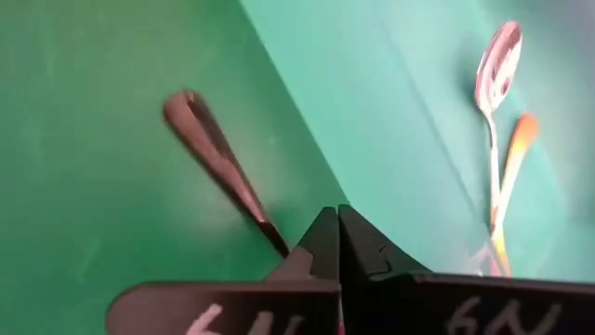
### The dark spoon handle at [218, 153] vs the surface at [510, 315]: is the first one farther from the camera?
yes

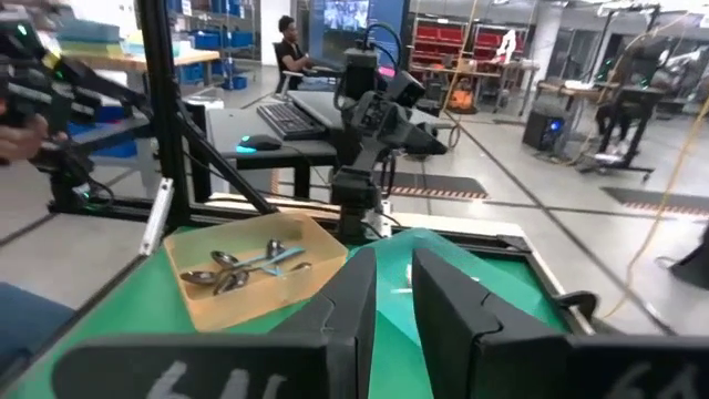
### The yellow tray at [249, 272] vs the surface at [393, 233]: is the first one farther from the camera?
no

